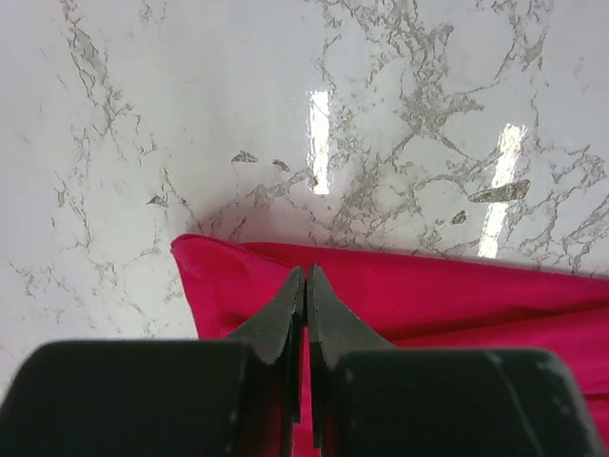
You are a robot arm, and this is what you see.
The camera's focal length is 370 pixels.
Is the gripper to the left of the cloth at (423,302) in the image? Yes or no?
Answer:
yes
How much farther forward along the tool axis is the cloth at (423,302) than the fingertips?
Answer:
about 1.4 cm
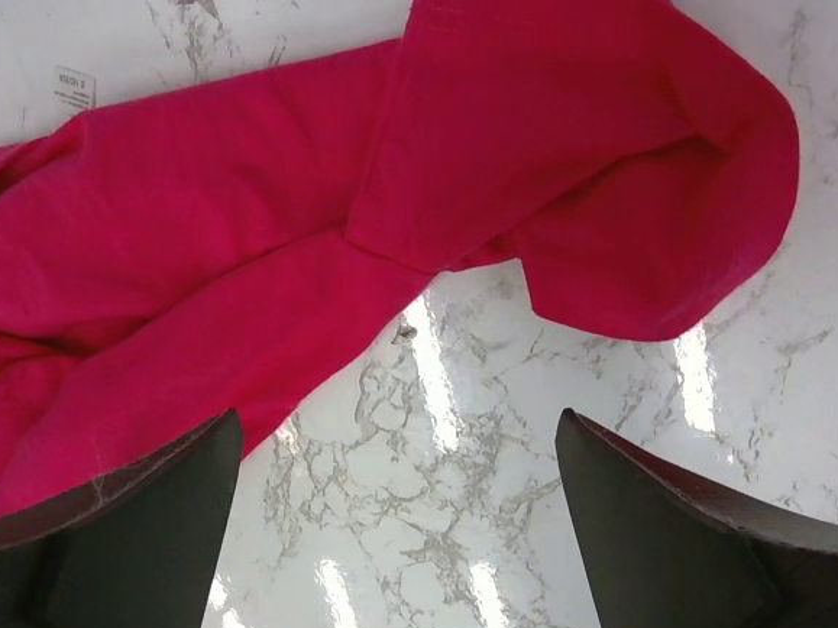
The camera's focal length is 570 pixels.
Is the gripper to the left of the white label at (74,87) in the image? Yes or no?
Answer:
no
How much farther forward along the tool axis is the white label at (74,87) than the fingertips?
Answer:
about 18.9 cm
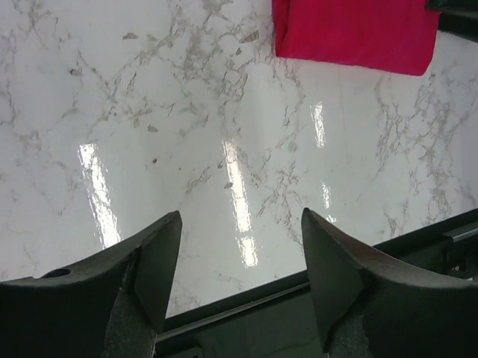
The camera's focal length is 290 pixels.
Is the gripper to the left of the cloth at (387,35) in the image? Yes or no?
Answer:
yes
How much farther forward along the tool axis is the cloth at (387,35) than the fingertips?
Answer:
about 27.7 cm
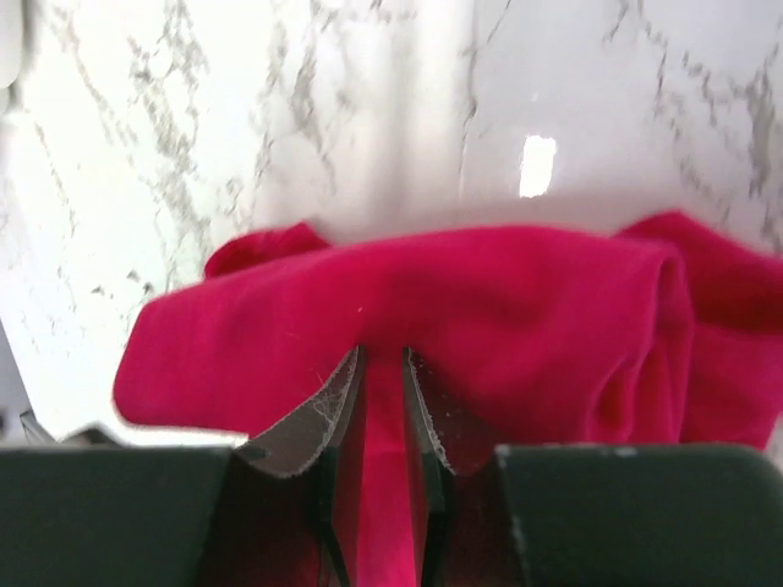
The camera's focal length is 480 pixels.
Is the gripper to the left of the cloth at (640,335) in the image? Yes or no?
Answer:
yes
